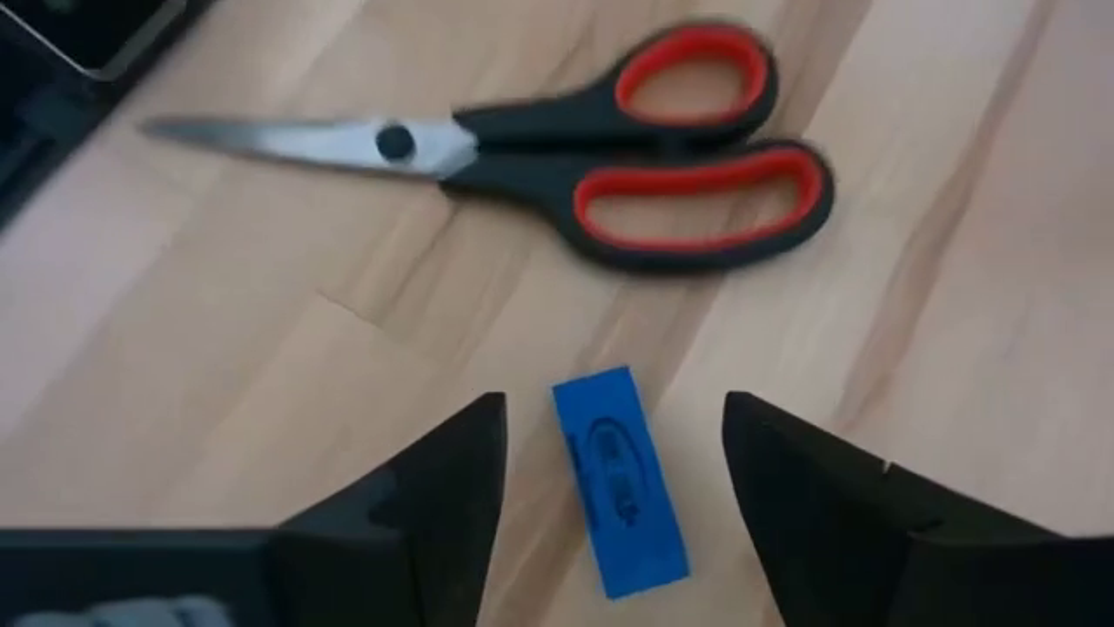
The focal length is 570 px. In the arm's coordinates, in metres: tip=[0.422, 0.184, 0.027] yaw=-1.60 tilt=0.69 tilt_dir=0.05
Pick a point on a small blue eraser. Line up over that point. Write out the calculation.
Small blue eraser: at (622, 483)
Spot straight below the gripper: (611, 428)
Error right in the image ≈ 0.002 m
Error up in the image ≈ -0.012 m
Image right, in the arm's axes = (cos(yaw), sin(yaw)) = (cos(-1.60), sin(-1.60)) = (-0.029, -1.000)
Image up, in the arm's axes = (-sin(yaw), cos(yaw)) = (1.000, -0.029)
Move = error right × image right + error up × image up = 0.002 × (-0.029, -1.000) + (-0.012) × (1.000, -0.029) = (-0.012, -0.002) m
Goal = tip + move = (0.422, 0.184) + (-0.012, -0.002) = (0.410, 0.182) m
Length of the move = √((-0.012)² + (-0.002)²) = 0.012 m
Lined up before moving (within 0.02 m)? 0.012 < 0.02, so yes
